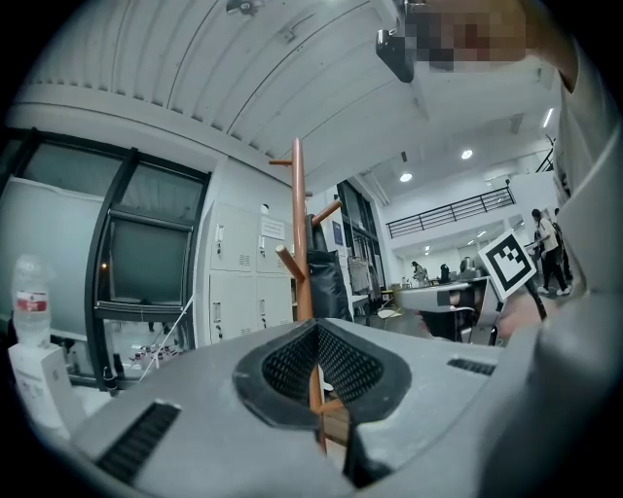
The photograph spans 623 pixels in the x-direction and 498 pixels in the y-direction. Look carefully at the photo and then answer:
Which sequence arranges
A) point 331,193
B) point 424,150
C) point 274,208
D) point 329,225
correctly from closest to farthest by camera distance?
1. point 274,208
2. point 329,225
3. point 331,193
4. point 424,150

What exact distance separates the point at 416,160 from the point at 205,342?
23.453 ft

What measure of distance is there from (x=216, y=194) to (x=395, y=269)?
6.989 m

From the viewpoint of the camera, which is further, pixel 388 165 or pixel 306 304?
pixel 388 165

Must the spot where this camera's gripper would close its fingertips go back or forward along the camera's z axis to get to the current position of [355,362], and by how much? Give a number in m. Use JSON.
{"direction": "back", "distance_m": 0.047}

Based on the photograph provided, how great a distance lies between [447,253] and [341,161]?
274.67 inches

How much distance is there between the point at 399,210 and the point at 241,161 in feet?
23.812

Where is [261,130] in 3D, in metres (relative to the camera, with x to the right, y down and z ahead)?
(-0.579, -1.333, 1.352)

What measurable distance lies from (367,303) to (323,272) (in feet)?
7.515

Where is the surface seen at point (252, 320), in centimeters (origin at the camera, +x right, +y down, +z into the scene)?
(-37.0, 44.7, 81.8)

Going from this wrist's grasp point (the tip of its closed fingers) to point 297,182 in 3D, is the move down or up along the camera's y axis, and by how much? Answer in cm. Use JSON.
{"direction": "up", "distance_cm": 21.8}

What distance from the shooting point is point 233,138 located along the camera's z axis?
1.340 m

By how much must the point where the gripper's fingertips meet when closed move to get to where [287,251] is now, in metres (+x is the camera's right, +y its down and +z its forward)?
(-0.047, -0.048, 0.118)

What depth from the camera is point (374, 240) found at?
18.611 feet

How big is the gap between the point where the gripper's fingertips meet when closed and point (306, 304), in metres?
0.165

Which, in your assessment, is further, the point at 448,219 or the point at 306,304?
the point at 448,219

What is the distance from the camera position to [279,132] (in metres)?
1.410

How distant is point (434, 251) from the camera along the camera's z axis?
5938mm

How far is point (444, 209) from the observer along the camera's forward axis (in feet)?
16.449

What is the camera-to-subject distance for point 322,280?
0.264 metres

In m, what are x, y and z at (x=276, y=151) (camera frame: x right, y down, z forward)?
(-0.460, -1.259, 1.672)

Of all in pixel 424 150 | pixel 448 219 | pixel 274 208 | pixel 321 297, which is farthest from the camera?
pixel 448 219

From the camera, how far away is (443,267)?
3.278m

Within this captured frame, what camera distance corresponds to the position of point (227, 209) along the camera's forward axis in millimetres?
855

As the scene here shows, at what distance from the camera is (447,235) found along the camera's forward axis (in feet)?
16.304

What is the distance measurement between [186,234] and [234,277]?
936 mm
